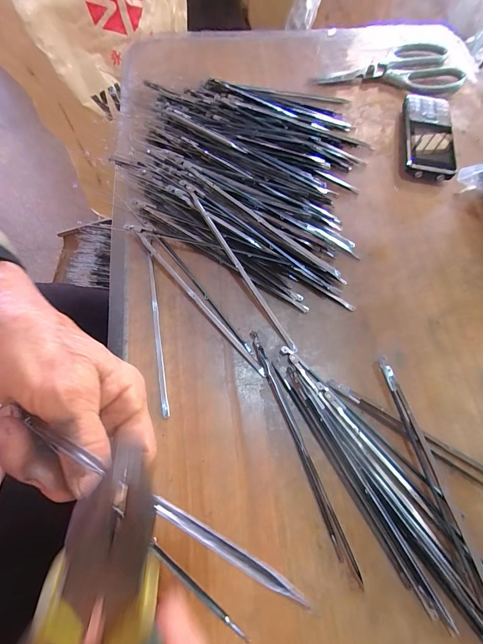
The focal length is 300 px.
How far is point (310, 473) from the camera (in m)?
0.22
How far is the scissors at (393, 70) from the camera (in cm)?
39.3
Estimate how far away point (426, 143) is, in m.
0.34
